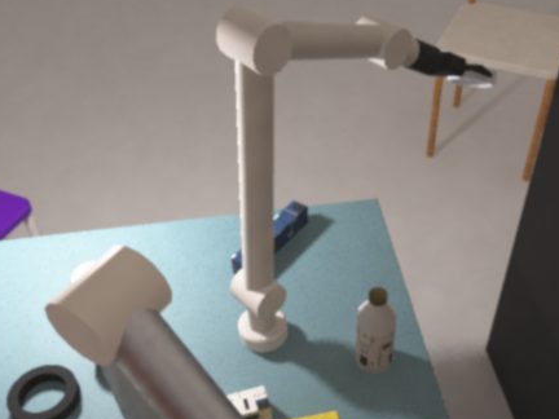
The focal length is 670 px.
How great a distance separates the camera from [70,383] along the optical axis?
1127 mm

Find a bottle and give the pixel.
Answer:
[375, 333]

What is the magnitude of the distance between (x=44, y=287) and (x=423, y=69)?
818 millimetres

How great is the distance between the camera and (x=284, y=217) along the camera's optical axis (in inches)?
53.93

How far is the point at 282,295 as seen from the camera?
1.12m

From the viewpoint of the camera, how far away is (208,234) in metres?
1.41

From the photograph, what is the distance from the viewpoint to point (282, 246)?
53.92 inches

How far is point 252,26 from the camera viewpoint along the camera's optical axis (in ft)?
2.71

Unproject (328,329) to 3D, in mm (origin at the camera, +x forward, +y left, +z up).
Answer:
(1205, -88, -217)

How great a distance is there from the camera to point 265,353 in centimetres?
117.3

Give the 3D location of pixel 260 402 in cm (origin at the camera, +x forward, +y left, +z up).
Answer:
(105.1, 3.0, -30.7)

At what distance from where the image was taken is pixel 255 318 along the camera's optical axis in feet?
3.74
